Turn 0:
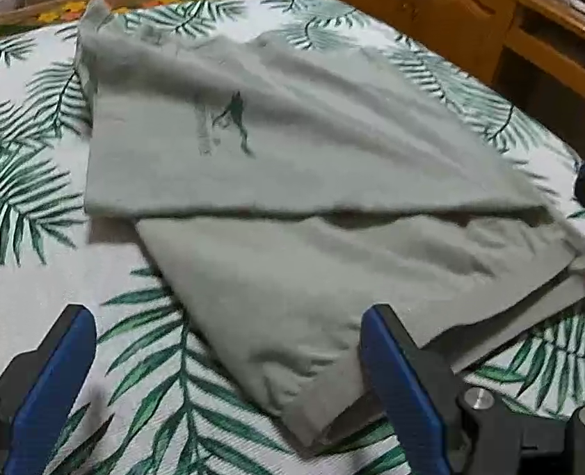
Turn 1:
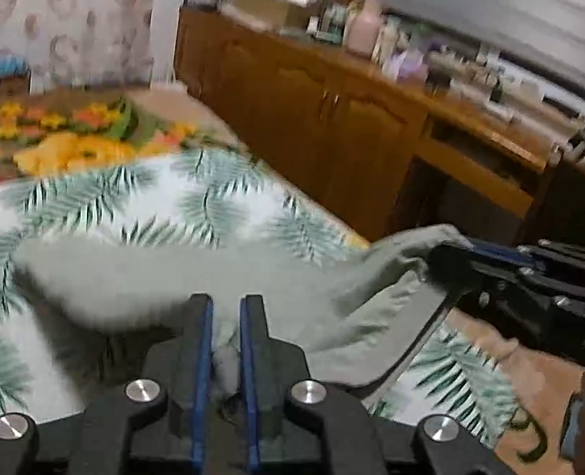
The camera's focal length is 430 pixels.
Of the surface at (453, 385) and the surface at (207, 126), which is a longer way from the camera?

surface at (207, 126)

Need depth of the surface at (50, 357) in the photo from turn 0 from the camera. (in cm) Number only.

8.7

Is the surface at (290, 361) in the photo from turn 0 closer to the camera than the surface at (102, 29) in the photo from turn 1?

yes

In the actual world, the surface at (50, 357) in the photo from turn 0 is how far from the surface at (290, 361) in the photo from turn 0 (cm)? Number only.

8.1

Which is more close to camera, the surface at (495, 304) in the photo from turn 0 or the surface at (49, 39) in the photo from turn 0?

surface at (495, 304) in the photo from turn 0

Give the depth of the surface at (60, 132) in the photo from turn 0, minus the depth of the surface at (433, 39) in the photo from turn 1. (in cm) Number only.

-150.8

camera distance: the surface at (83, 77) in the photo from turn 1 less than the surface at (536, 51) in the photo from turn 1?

no

